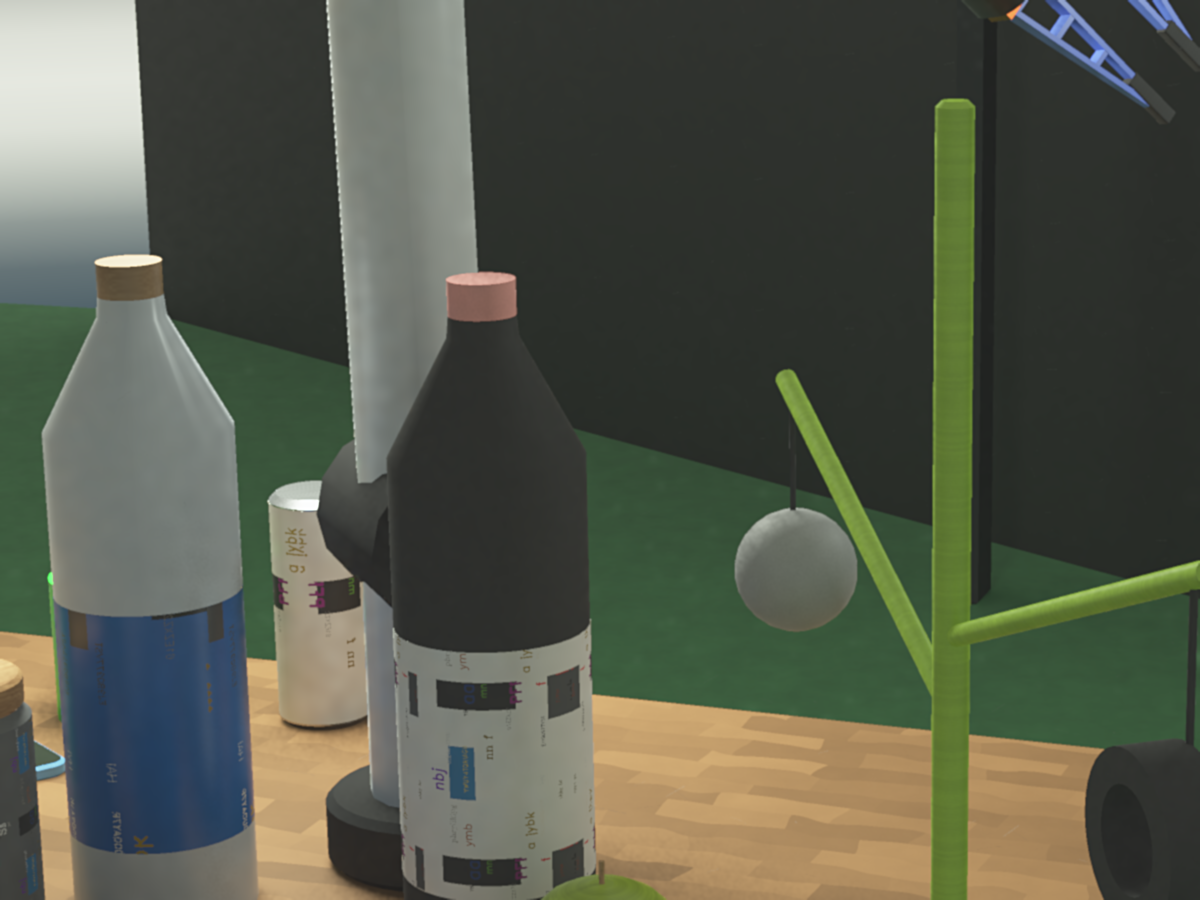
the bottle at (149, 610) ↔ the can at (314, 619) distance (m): 0.30
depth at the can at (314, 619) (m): 1.59
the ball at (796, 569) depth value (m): 1.10
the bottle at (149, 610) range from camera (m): 1.30
